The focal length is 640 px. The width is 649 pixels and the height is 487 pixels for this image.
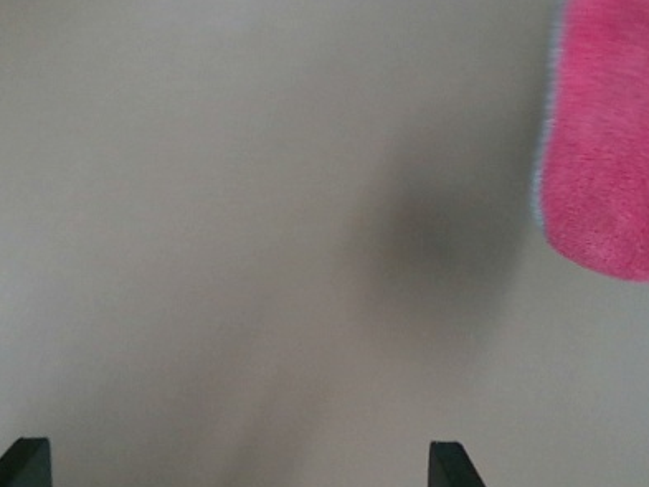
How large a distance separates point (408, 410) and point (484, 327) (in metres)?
0.101

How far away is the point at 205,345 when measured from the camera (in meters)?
0.389

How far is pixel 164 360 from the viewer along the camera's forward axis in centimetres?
37.3

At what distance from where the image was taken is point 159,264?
15.24 inches

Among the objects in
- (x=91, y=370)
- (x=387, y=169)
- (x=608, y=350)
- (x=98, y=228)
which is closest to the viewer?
(x=91, y=370)

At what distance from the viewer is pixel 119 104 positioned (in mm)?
401

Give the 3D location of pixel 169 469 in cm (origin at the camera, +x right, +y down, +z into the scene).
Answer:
(-8.7, 12.6, 35.9)

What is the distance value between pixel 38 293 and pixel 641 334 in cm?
51.9

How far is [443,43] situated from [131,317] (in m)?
0.377

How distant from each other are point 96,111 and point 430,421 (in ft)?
1.011

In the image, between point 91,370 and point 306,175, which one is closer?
point 91,370

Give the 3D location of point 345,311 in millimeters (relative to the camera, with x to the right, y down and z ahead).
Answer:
(14, 46, 448)

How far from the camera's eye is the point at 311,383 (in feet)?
1.374

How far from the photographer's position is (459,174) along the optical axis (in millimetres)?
543

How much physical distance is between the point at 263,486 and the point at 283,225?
0.166 meters

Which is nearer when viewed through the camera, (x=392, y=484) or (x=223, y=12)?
(x=392, y=484)

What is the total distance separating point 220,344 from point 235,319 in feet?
0.062

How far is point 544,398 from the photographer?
1.708 ft

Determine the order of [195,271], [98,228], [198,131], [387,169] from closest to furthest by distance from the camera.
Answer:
[98,228] < [195,271] < [198,131] < [387,169]

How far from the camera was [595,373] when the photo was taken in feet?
1.831

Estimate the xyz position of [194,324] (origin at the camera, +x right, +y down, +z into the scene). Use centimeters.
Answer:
(-8.0, 4.9, 38.8)

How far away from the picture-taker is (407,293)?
1.572 ft
